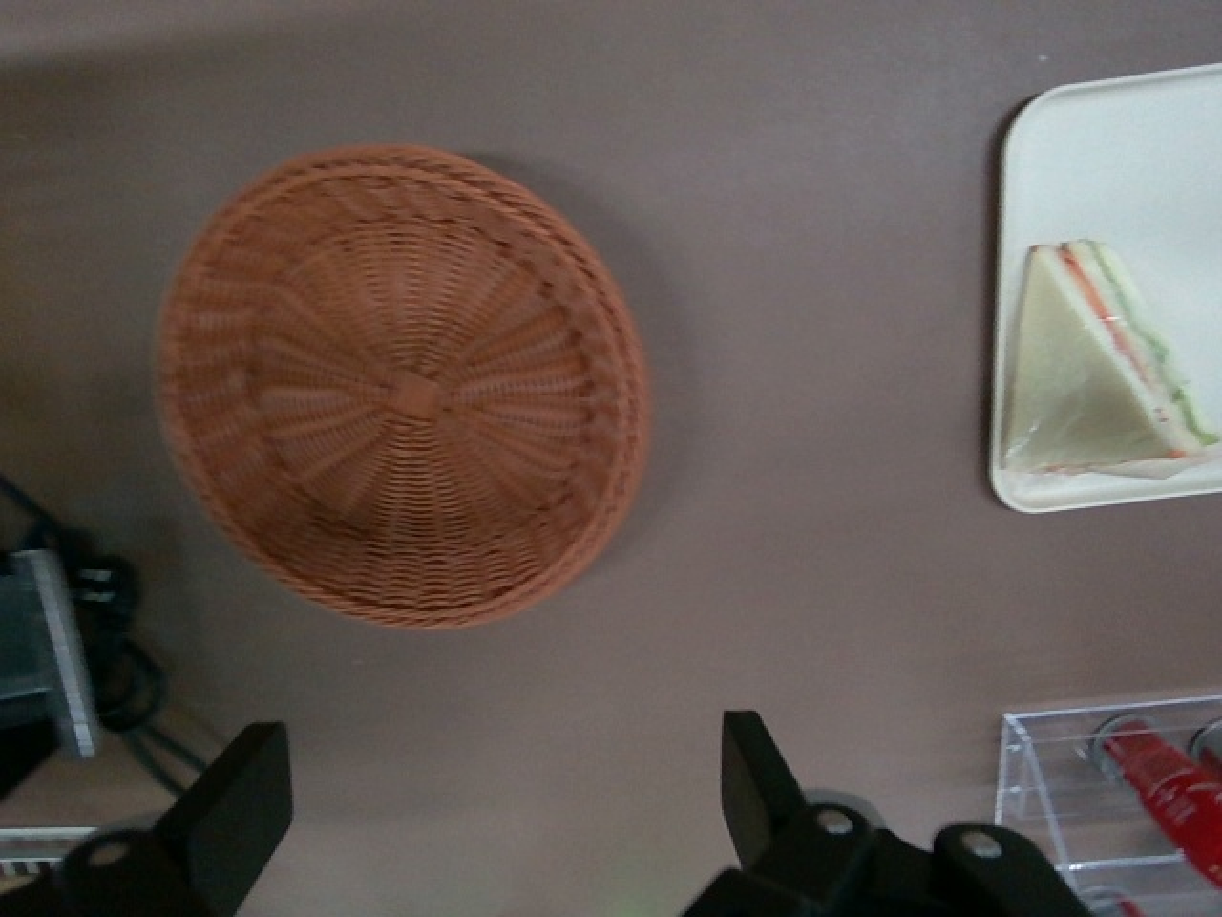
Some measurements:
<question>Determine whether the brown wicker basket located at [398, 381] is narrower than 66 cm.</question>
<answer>yes</answer>
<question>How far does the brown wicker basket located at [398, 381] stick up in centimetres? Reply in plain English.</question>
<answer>The brown wicker basket located at [398, 381] rises 6.0 cm from the work surface.</answer>
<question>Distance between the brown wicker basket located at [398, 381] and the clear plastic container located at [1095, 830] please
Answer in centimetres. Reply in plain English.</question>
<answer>As the crow flies, the brown wicker basket located at [398, 381] to the clear plastic container located at [1095, 830] is 65.1 cm.</answer>
